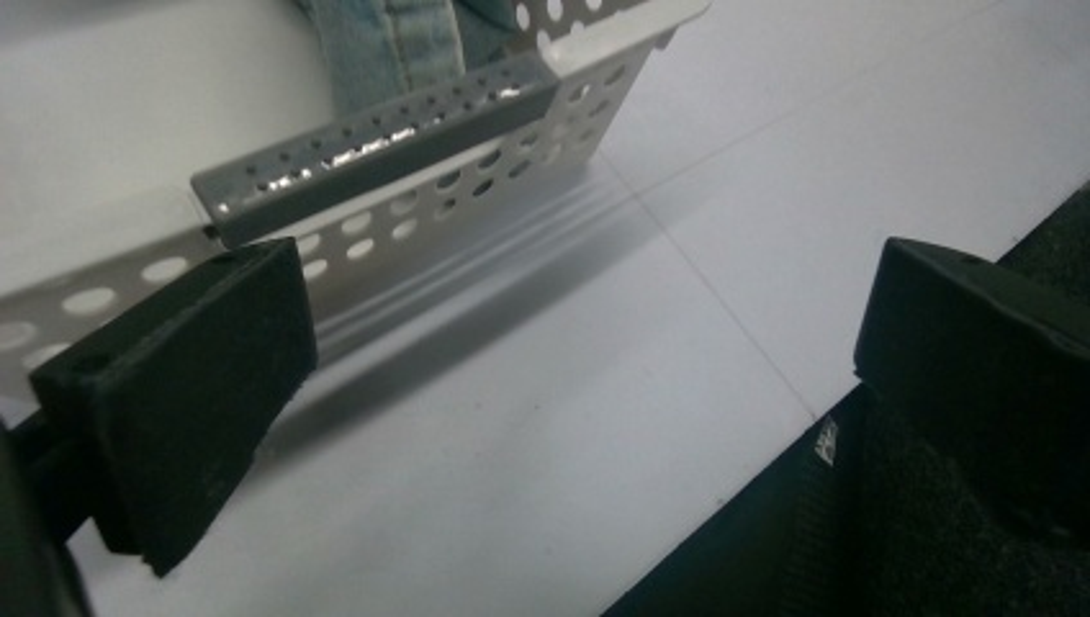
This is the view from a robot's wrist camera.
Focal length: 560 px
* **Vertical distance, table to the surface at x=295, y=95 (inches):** 0.0
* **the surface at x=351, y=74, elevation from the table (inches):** 1.7
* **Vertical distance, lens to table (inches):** 6.9
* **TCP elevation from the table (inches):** 3.2
